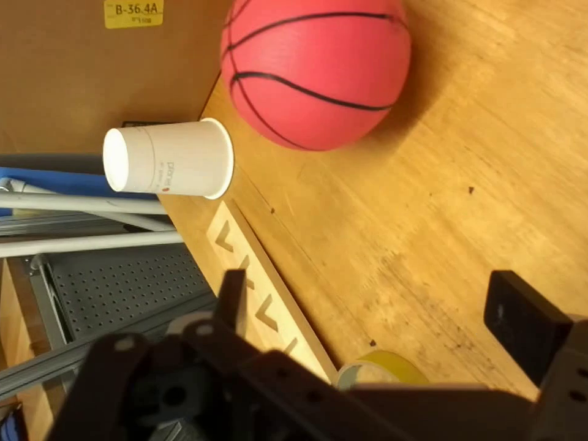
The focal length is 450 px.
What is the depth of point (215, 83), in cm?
47.4
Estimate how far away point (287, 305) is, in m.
0.398
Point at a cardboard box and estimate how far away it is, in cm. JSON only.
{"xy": [26, 62], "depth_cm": 35.3}
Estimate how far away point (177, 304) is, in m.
1.009
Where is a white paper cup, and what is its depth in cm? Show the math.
Location: (165, 158)
Opposite edges: (103, 158), (233, 158)
Size in pixels = 233 - 103 = 130 px
Physical size: about 12.7 cm
Depth = focal length * physical size / size in pixels = 450 * 12.7 / 130 = 44.0 cm
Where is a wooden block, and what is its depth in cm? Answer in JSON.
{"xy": [277, 320], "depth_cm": 41.0}
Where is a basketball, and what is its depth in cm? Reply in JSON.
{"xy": [318, 52], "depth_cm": 23.3}
